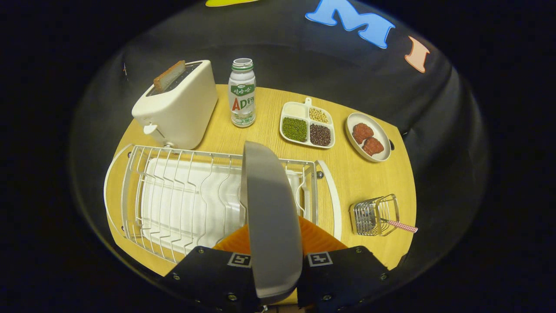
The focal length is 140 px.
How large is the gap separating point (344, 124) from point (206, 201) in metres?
0.469

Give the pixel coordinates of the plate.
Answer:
[270, 217]

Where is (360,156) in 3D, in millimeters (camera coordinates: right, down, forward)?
(241, -21, 389)

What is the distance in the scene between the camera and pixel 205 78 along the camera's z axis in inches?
9.05

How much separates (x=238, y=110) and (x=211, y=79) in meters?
0.138

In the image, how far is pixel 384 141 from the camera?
1.382 feet

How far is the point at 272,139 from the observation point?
1.149ft

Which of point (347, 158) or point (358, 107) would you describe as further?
point (358, 107)

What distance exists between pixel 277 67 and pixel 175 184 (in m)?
0.559

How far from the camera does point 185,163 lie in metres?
0.266

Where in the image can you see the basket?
(375,215)

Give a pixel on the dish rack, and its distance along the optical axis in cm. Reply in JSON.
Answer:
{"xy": [173, 195], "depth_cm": 23.5}

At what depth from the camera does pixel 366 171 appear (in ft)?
1.212

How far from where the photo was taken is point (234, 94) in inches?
9.27

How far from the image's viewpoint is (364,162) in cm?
38.2

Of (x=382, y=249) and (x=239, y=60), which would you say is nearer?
(x=239, y=60)

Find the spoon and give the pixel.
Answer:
(402, 226)

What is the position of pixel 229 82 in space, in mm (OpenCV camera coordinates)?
(-100, -174, 217)

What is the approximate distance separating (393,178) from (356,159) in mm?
188

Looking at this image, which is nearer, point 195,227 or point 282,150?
point 195,227

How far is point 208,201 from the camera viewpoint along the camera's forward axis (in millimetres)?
249
